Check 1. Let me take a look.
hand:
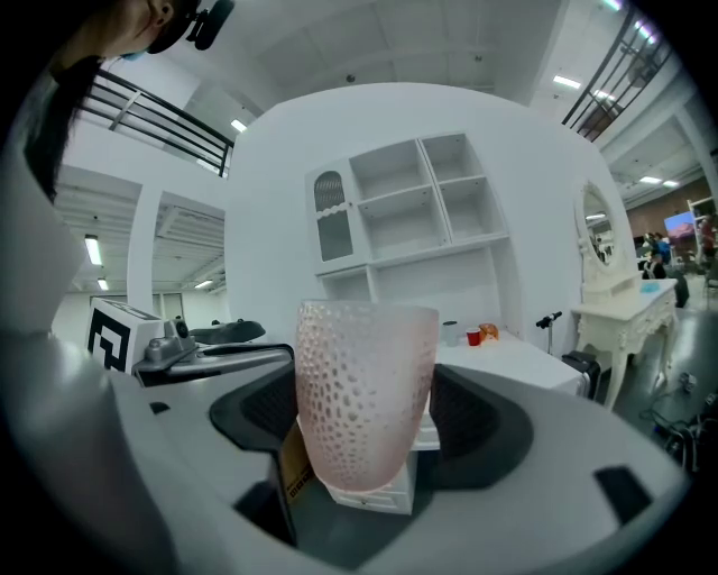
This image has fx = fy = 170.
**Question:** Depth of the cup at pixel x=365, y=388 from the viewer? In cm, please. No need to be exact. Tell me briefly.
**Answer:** Around 6 centimetres.

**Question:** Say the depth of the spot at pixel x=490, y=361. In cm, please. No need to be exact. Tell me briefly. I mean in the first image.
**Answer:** 56 centimetres.

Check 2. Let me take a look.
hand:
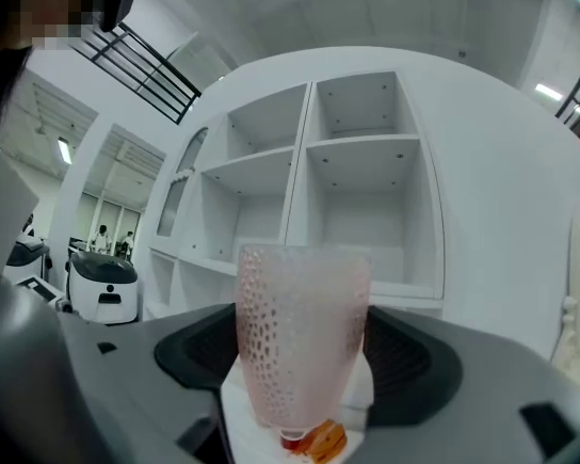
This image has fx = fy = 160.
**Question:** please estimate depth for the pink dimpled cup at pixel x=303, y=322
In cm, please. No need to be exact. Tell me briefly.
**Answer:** Around 6 centimetres.

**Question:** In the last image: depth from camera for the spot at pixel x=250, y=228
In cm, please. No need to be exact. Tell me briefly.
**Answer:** Roughly 68 centimetres from the viewpoint.

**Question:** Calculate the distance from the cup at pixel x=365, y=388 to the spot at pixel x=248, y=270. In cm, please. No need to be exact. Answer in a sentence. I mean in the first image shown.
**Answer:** They're about 176 centimetres apart.

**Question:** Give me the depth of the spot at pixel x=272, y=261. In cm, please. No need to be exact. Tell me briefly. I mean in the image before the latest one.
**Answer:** Roughly 133 centimetres from the viewpoint.

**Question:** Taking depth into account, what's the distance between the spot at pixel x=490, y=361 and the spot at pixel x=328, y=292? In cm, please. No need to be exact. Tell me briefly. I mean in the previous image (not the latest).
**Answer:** Straight line: 85 centimetres.

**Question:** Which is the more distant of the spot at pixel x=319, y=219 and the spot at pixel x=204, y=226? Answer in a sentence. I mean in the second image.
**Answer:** The spot at pixel x=204, y=226 is the more distant one.

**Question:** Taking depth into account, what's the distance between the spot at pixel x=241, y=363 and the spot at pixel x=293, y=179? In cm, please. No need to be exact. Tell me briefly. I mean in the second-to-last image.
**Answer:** roughly 161 centimetres

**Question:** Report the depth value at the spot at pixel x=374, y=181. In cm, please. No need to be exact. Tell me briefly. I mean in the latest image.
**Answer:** Depth: 44 centimetres.

